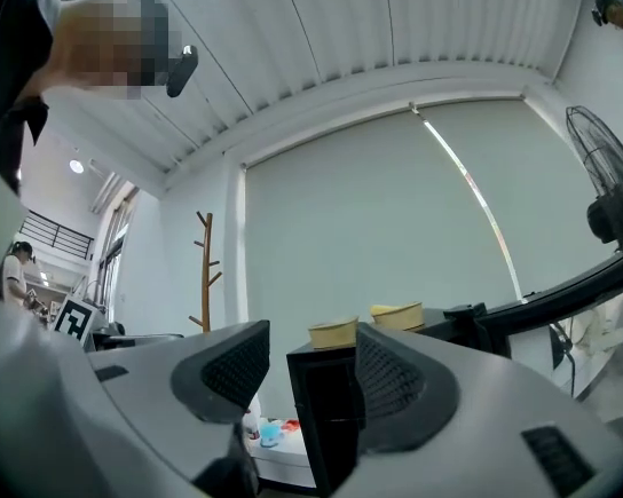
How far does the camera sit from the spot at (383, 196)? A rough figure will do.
Estimated at 41 inches.
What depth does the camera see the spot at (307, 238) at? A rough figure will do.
Close to 45 inches.
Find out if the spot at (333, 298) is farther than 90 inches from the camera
no
